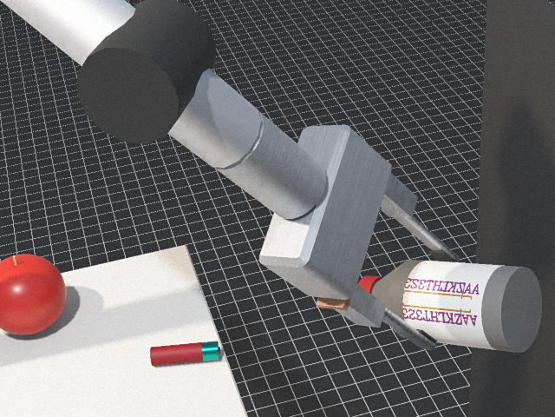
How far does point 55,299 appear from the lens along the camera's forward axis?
1006mm

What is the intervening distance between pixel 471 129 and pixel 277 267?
2.039 meters

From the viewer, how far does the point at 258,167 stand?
57.7cm

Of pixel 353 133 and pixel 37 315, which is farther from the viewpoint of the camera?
pixel 37 315

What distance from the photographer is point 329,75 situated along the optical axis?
2883mm

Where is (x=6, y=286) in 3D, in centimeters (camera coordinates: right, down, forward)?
(-26.2, 7.5, 98.9)

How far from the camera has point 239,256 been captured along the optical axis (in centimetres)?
222.5

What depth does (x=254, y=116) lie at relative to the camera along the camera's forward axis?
0.568m

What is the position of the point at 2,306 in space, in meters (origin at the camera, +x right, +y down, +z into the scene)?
(-0.266, 0.094, 0.988)

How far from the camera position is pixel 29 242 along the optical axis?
2327 millimetres

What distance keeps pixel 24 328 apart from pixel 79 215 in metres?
1.420

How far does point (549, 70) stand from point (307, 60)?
2010 millimetres

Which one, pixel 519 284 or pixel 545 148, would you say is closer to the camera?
pixel 519 284

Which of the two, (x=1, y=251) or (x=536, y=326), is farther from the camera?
(x=1, y=251)

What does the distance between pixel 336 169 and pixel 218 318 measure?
1467 mm

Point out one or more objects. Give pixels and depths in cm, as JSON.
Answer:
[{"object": "bottle", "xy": [464, 302], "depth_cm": 70.5}]

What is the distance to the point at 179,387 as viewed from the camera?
0.956m

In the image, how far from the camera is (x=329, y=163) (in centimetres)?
62.6
